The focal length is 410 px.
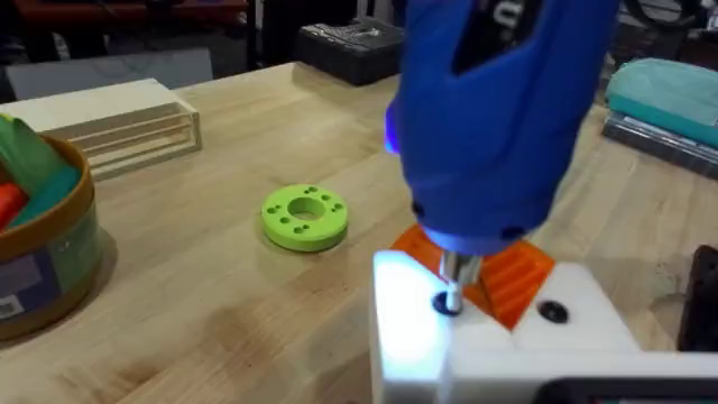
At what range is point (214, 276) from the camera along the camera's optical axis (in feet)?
1.167

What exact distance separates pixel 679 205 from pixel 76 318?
0.713m

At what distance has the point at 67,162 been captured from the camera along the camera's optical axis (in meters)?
0.314

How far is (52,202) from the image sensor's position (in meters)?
0.276

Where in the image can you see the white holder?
(506, 343)

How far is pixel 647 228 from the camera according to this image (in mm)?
511

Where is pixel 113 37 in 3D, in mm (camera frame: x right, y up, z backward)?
(-841, 586, -1419)

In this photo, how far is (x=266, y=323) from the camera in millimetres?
327

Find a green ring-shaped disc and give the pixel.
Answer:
[303, 217]

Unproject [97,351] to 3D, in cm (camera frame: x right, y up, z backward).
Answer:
(-18.3, -10.3, -28.9)

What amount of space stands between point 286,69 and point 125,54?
975mm

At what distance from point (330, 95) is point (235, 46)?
300.4cm

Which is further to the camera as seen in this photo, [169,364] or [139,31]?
[139,31]

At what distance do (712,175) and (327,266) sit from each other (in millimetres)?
653

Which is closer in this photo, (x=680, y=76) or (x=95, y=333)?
(x=95, y=333)

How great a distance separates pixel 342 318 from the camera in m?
0.341

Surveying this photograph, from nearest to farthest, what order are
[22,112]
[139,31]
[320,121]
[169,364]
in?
1. [169,364]
2. [22,112]
3. [320,121]
4. [139,31]

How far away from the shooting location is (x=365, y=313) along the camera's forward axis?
347mm

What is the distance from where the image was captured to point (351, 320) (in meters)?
0.340
